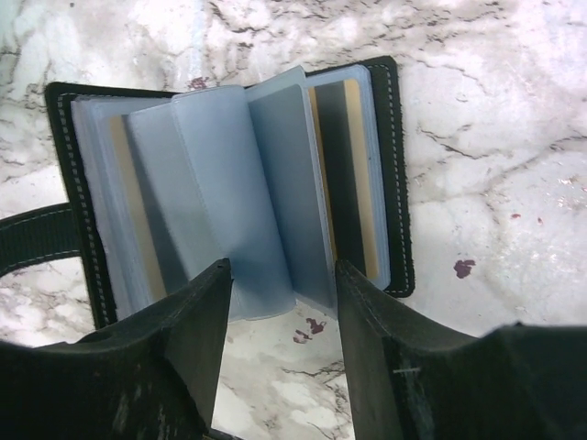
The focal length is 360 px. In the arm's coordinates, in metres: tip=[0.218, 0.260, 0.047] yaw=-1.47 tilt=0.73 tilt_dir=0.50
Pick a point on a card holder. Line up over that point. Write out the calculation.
Card holder: pixel (399, 183)
Going straight down, the gripper lands at: (285, 267)
Error right in the image ≈ 0.044 m
Error up in the image ≈ 0.034 m
Image right, in the arm's axes = (cos(yaw), sin(yaw)) = (cos(-1.47), sin(-1.47)) = (0.101, -0.995)
Image up, in the arm's axes = (-sin(yaw), cos(yaw)) = (0.995, 0.101)
Move = error right × image right + error up × image up = 0.044 × (0.101, -0.995) + 0.034 × (0.995, 0.101) = (0.038, -0.040) m
Goal = tip + move = (0.218, 0.260) + (0.038, -0.040) = (0.256, 0.220) m
Length of the move = √(0.038² + (-0.040)²) = 0.055 m
Lined up to begin with (within 0.02 m)? 0.055 ≥ 0.02, so no
